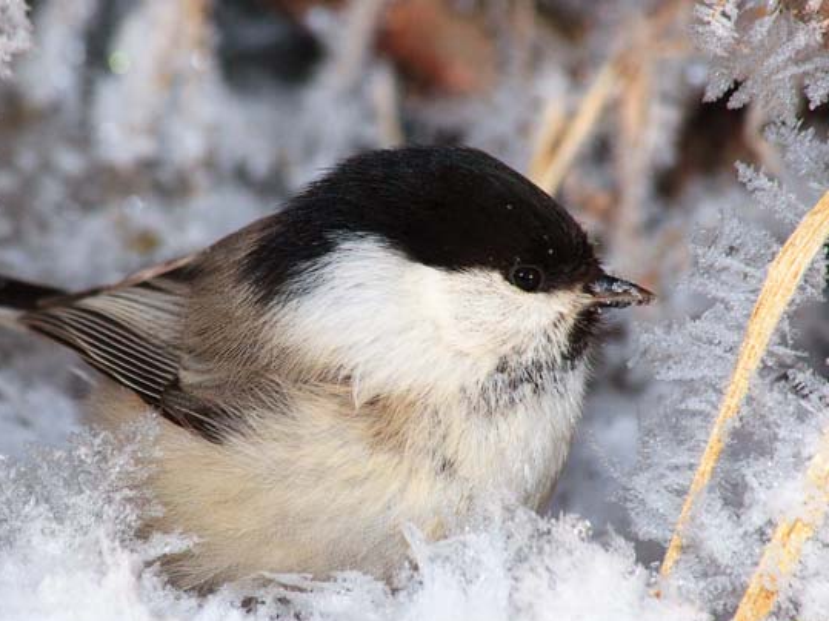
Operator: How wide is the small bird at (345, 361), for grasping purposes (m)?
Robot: Edge to edge, the small bird at (345, 361) spans 0.053 metres.
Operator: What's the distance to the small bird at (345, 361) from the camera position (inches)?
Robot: From where the picture was taken, the small bird at (345, 361) is about 9.2 inches away.
